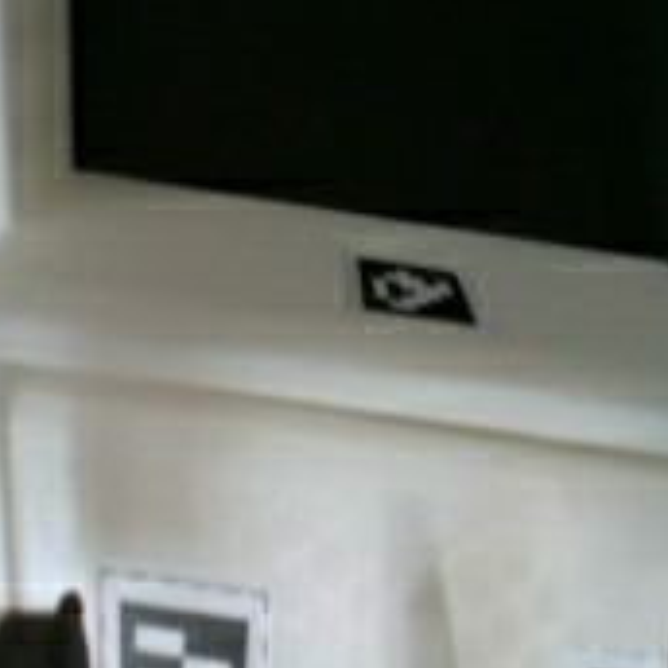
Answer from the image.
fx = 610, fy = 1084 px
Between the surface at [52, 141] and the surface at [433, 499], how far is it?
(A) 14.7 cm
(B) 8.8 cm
B
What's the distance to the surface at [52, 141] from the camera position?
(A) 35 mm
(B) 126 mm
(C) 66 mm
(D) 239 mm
B
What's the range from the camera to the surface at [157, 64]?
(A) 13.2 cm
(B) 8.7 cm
A
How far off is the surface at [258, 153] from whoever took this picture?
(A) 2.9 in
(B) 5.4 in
B
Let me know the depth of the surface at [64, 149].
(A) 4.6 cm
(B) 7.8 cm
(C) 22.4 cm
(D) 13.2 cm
D
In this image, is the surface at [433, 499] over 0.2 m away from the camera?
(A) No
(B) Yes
A
